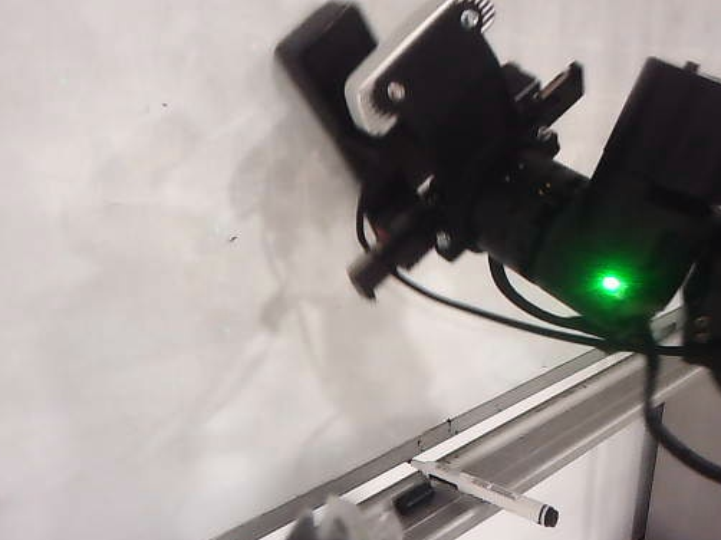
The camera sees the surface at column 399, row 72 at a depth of 28 cm.
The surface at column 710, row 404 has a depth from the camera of 135 cm.
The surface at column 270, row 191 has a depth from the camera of 40 cm.
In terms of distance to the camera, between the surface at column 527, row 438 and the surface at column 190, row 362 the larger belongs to the surface at column 527, row 438.
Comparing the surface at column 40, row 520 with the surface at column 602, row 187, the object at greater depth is the surface at column 40, row 520.
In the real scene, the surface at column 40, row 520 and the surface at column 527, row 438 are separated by 41 cm, point to point.
